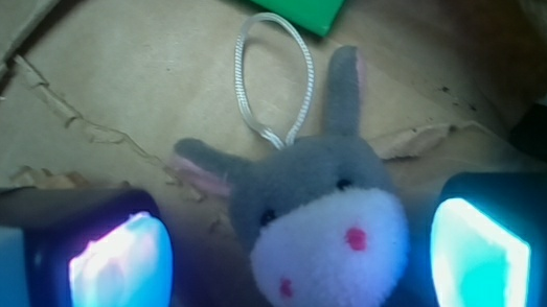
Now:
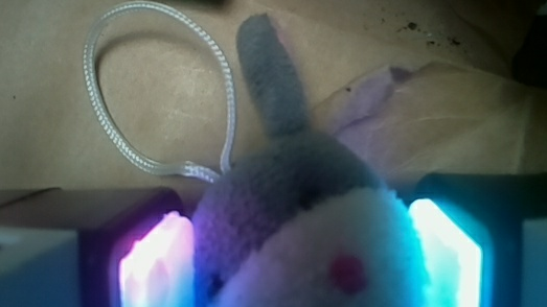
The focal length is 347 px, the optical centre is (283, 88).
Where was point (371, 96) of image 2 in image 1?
[405, 130]
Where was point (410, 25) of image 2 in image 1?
[444, 88]
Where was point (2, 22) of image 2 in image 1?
[171, 17]
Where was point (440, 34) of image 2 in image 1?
[464, 100]
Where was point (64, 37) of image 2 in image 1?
[211, 38]
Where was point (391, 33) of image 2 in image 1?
[429, 91]
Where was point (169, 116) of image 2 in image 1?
[268, 108]
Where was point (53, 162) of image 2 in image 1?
[184, 119]
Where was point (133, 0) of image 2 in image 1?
[263, 26]
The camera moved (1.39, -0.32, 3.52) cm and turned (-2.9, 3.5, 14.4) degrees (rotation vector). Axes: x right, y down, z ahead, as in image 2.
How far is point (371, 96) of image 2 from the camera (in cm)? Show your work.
Same point in image 1: (405, 130)
Lens distortion: small
With the camera's turn undone = (405, 130) rotated by (2.9, -3.5, -14.4) degrees = (386, 84)
Shift in x = 386 - 371 = 15 px
Pixels from centre = 386 - 283 = 103 px
Depth = (focal length * move right - pixels from centre * move ahead) / shift = (347 * 1.39 - 103 * 3.52) / 15 = (482.33 - 362.56) / 15 = 119.77 / 15 = 8.0 cm
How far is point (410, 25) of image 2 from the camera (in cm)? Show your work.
Same point in image 1: (444, 88)
Lens distortion: small
With the camera's turn undone = (444, 88) rotated by (2.9, -3.5, -14.4) degrees = (413, 34)
Shift in y = 34 - 25 = 9 px, too small to triangulate
Depth ≈ 7.8 cm
